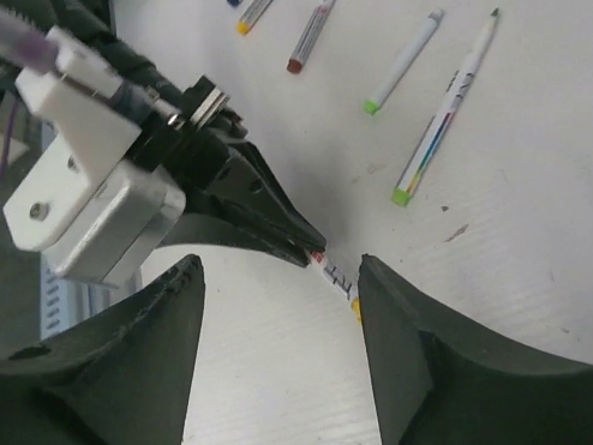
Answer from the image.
Question: Please verify whether the lens is less than 0.7 m from the spot at (x=235, y=46). Reply YES or NO.
Answer: YES

Question: depth of the spot at (x=227, y=283) relative to the spot at (x=118, y=67), how much more
Use a full sentence.
Answer: Taking the spot at (x=118, y=67) as the reference, the spot at (x=227, y=283) is farther away by 0.120 m.

Question: how far away is the spot at (x=123, y=406) from the camera in this shot
Use a full sentence.
Answer: The camera sees the spot at (x=123, y=406) at a depth of 0.075 m.

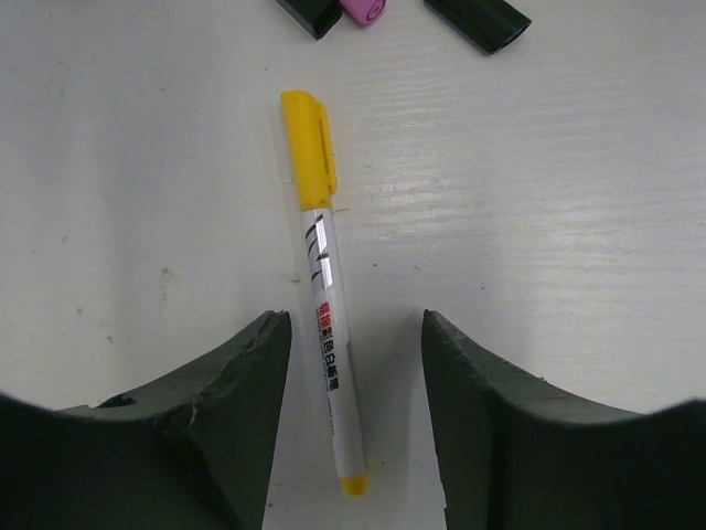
Question: Please verify whether the lens is less than 0.3 m from the spot at (x=551, y=157). Reply YES or NO.
Answer: YES

Question: depth of the spot at (x=100, y=294) relative to the spot at (x=268, y=354), how much more
Use a full sentence.
Answer: Taking the spot at (x=268, y=354) as the reference, the spot at (x=100, y=294) is farther away by 0.047 m.

Question: how far away is the spot at (x=235, y=168) from the camera in this shot
Use a full sentence.
Answer: The camera sees the spot at (x=235, y=168) at a depth of 0.160 m.

